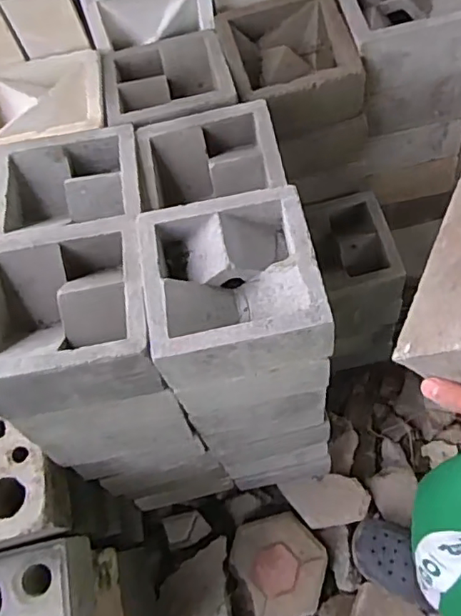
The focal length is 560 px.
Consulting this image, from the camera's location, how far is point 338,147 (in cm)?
96.0

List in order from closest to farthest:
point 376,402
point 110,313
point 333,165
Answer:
point 110,313 → point 333,165 → point 376,402

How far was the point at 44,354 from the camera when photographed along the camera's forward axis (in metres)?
0.616

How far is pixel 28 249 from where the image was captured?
0.697m

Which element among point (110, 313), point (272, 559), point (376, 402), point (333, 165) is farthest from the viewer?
point (376, 402)

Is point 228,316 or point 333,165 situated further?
point 333,165

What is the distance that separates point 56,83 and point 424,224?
0.795 m

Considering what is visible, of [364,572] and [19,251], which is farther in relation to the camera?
[364,572]

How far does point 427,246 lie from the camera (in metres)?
1.264

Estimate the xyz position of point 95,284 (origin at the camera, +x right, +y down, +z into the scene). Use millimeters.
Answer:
(-154, -27, 664)

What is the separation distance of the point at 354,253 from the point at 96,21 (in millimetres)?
577

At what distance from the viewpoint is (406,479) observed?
1167mm

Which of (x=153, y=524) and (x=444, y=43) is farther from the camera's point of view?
(x=153, y=524)

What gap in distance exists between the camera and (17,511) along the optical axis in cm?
79.0

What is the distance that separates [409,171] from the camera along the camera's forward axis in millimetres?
1086

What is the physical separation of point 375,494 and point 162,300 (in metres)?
0.773

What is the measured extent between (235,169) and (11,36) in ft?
1.419

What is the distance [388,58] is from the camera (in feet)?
2.846

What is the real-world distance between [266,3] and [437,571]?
913 mm

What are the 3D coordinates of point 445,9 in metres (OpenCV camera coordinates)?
(0.346, -0.478, 0.884)

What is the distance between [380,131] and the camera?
98.0cm

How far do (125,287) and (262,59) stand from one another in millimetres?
490

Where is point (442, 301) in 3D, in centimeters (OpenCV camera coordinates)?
(15.2, -0.4, 38.9)
